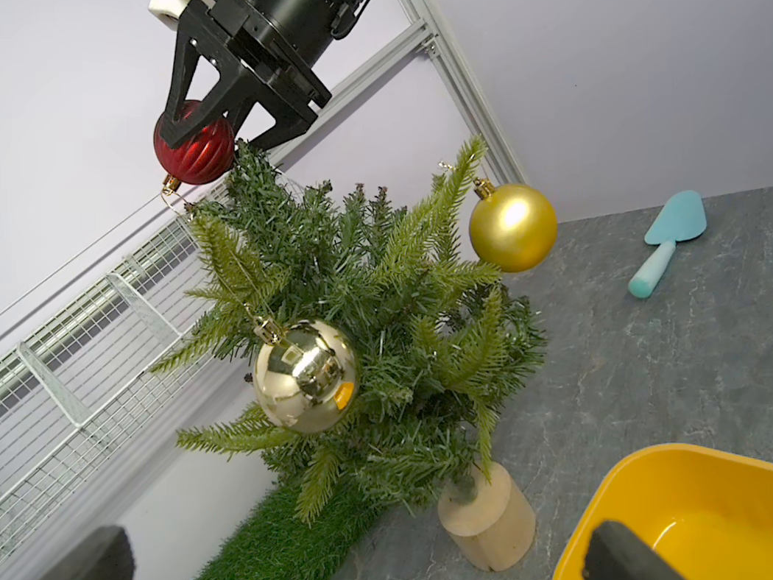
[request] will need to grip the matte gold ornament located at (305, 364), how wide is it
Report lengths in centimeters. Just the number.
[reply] 5
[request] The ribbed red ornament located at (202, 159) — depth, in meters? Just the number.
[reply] 0.35
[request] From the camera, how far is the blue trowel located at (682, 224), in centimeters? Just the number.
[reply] 64
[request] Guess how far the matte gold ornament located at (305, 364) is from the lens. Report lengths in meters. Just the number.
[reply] 0.25
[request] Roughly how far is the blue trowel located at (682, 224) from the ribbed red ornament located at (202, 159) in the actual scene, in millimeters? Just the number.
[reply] 612
